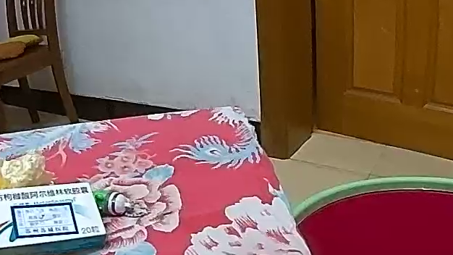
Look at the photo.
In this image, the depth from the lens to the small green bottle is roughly 35.7 cm.
